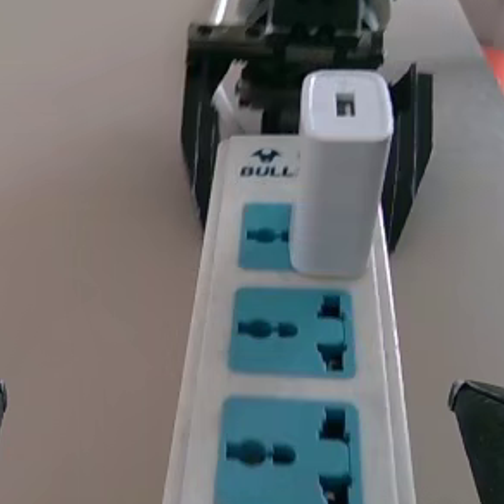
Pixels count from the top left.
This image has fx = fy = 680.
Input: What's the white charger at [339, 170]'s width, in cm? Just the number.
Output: 2.0
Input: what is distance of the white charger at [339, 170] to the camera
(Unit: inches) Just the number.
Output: 6.5
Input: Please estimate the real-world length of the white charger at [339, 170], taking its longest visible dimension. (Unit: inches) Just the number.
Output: 2.1
